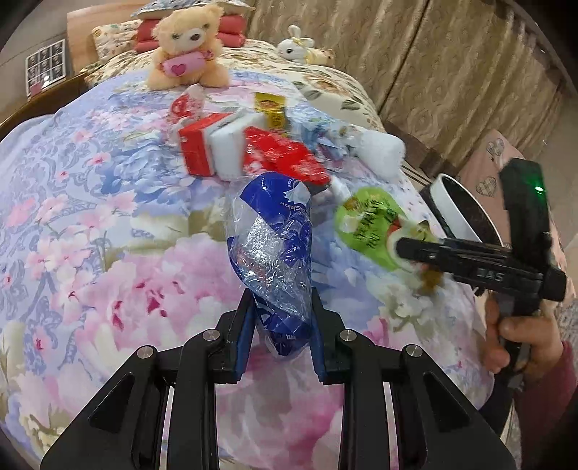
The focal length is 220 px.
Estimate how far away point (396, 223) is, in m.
0.18
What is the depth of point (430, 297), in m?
0.18
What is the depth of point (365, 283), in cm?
17.1
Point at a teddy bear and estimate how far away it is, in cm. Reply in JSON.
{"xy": [189, 64], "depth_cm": 31.2}
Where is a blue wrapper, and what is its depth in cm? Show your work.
Position in the image: (270, 226)
Endpoints: (231, 264), (310, 264)
Span in the image = 310 − 231 = 79 px
Physical span ≈ 3.8 cm
Distance from the camera = focal length × physical span / span in the image = 220 × 3.8 / 79 = 10.6 cm
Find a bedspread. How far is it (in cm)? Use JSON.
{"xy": [113, 247], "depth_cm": 13.7}
